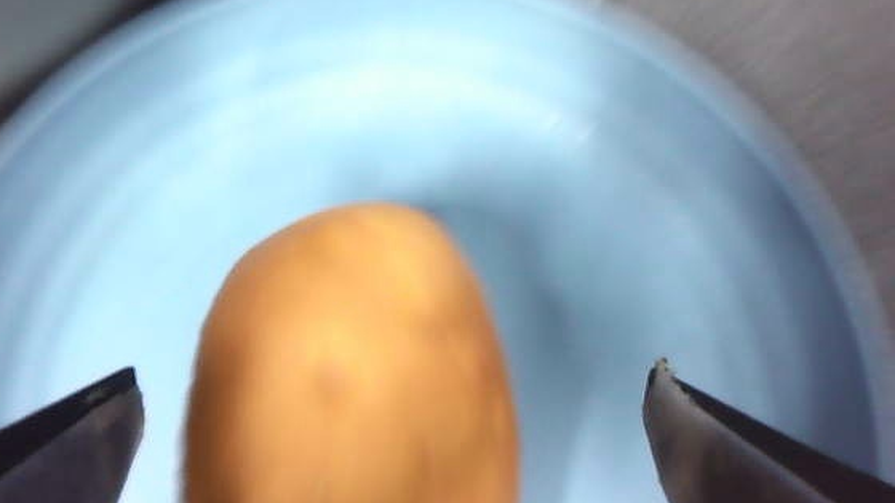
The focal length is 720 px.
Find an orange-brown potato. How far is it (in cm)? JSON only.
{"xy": [354, 451], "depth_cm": 10.8}
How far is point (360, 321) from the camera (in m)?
0.113
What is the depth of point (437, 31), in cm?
16.5
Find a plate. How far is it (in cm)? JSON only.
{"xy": [636, 222], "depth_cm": 16.4}
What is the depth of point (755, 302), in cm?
15.7
